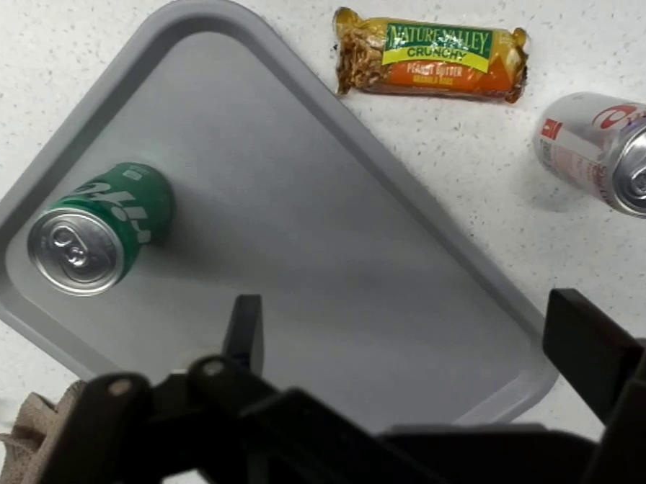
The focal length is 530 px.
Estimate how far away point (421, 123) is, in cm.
36.2
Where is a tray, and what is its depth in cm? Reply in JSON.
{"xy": [311, 227], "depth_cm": 39.1}
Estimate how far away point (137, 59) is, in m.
0.34
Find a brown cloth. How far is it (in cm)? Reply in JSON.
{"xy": [29, 441], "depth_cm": 45.3}
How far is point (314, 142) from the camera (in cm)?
36.6
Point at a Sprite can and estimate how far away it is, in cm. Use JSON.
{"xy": [109, 218], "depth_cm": 28.5}
